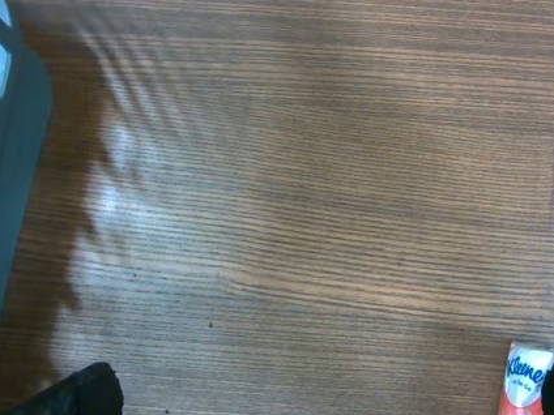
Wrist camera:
**Compute the distance between the fingertips and the tissue pack located at <525, 407>.
1. 0.119 metres 2. 0.244 metres**
1. 0.119 metres

